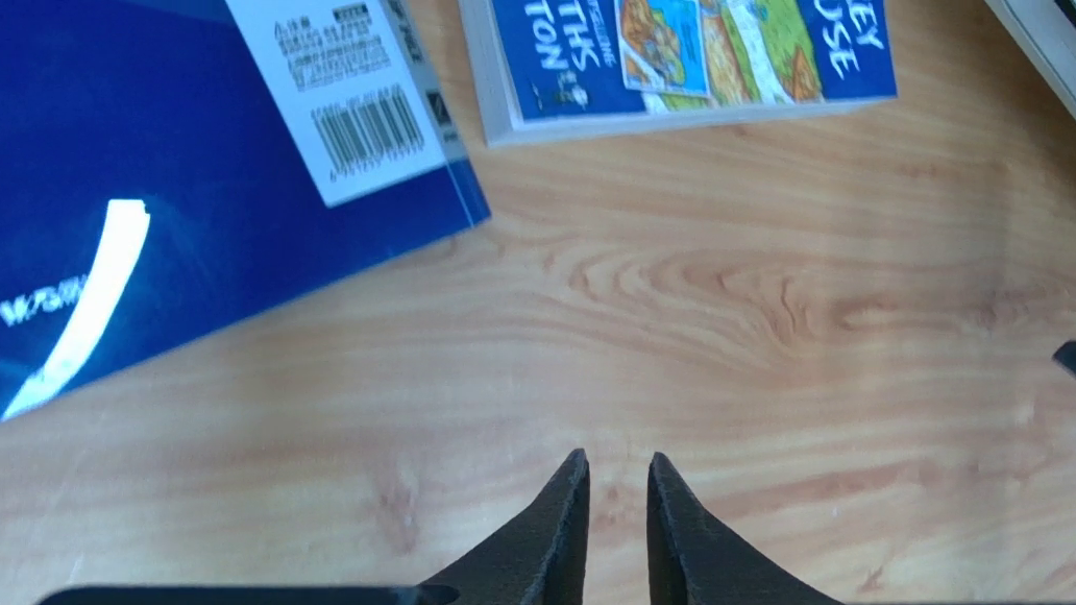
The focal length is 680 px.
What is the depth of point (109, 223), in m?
0.19
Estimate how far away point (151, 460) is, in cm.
20.6
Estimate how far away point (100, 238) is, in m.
0.18
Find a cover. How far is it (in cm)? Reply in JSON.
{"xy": [605, 55], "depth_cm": 23.6}
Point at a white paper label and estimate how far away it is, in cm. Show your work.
Location: (322, 43)
Edge pixels: (280, 109), (401, 51)
Apparent size = √((401 - 280)² + (109 - 51)²) = 134 px
Real size ≈ 4.2 cm
Distance from the camera = focal length · real size / apparent size = 680 · 4.2 / 134 = 21.3 cm
